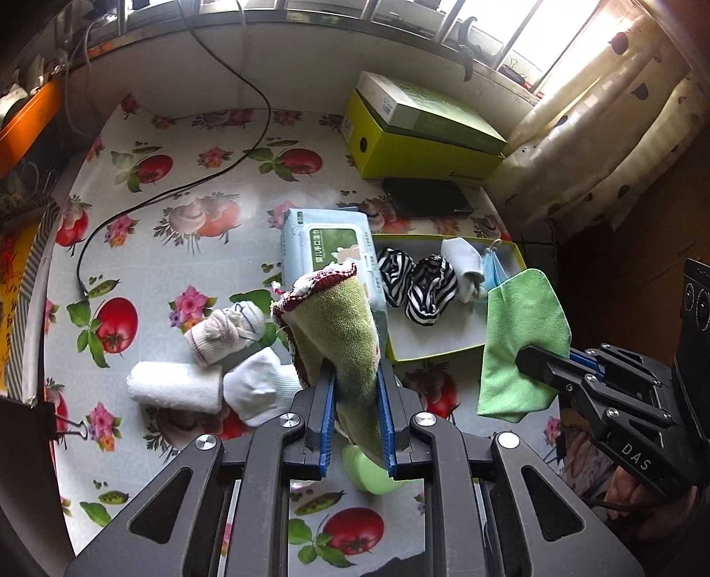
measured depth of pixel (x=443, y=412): 297 mm
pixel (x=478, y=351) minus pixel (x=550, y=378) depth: 222 mm
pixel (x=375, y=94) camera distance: 321 mm
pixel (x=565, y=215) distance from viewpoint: 707 mm
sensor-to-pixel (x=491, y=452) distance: 65 mm
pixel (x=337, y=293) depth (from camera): 101 mm
